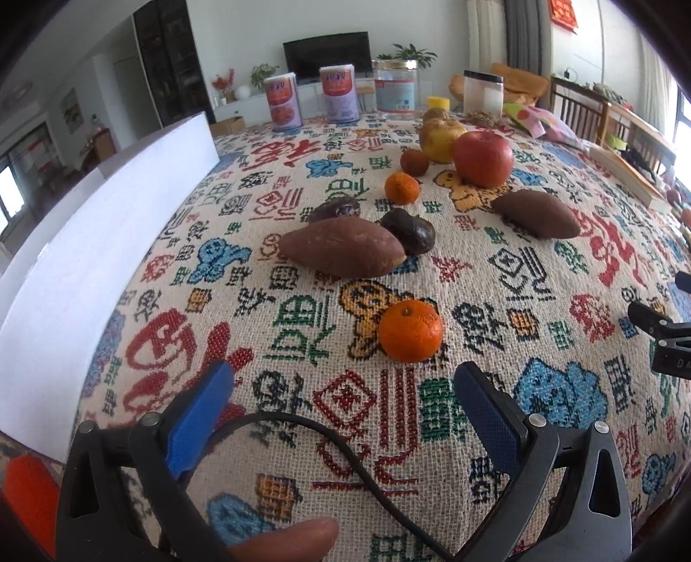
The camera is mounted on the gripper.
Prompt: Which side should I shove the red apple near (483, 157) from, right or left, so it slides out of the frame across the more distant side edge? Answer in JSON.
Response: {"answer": "right"}

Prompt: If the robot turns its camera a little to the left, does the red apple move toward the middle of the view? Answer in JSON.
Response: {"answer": "no"}

